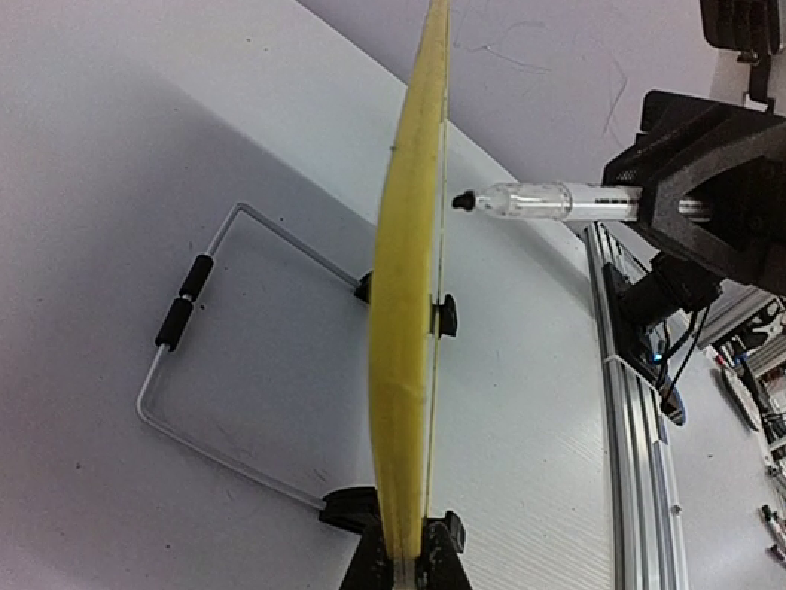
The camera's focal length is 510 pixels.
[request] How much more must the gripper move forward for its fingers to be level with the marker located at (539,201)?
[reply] 2 in
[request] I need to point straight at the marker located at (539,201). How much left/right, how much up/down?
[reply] 1 in right and 2 in up
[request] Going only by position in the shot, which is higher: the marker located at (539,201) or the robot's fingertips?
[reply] the marker located at (539,201)
